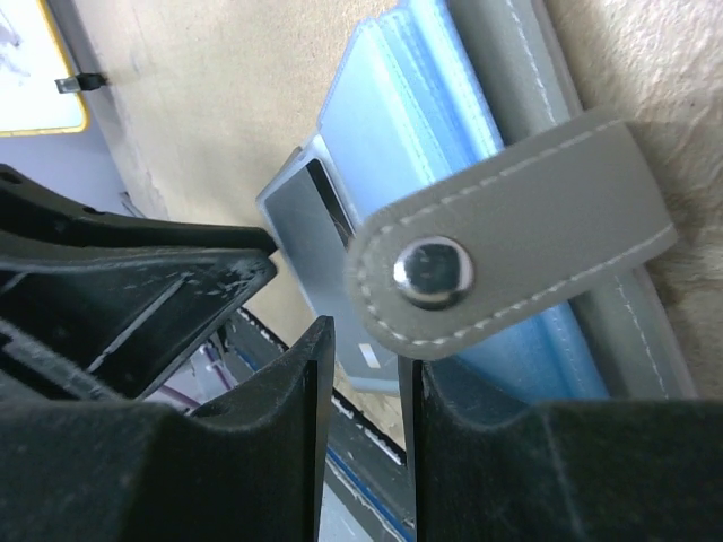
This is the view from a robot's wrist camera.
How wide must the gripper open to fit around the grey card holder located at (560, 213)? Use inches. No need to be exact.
1 inch
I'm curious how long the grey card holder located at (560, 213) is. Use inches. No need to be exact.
2 inches
